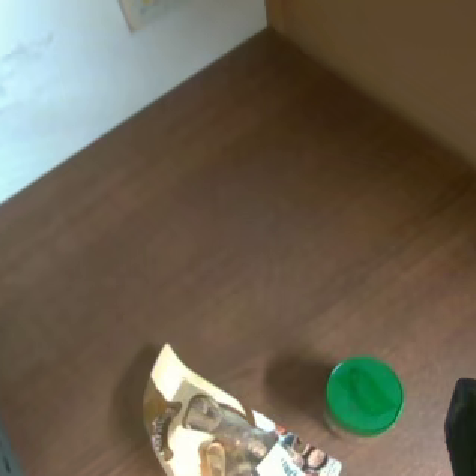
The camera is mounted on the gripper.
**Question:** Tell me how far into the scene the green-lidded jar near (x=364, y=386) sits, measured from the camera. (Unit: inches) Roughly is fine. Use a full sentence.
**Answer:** The camera is separated from the green-lidded jar near (x=364, y=386) by 17 in.

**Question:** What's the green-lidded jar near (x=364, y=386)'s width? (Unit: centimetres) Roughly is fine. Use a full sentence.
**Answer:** In reality, the green-lidded jar near (x=364, y=386) is 6 cm wide.

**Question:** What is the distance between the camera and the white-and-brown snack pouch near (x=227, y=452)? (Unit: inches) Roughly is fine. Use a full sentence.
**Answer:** The white-and-brown snack pouch near (x=227, y=452) sits 18 in from the camera.

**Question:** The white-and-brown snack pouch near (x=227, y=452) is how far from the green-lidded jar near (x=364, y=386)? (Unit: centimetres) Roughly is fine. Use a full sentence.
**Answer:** The actual distance between the green-lidded jar near (x=364, y=386) and the white-and-brown snack pouch near (x=227, y=452) is close to 14 cm.

